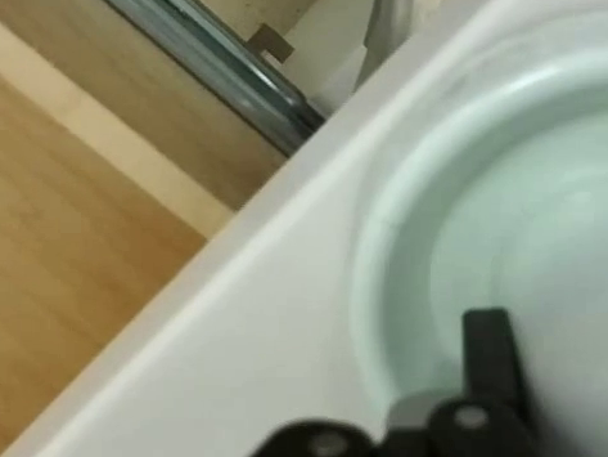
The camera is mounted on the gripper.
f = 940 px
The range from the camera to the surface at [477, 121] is 15.3 cm.
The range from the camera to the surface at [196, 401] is 21.3 cm.
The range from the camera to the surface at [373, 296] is 16.8 cm.
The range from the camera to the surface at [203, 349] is 20.6 cm.
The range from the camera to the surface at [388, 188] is 16.0 cm.
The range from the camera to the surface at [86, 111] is 26.9 cm.
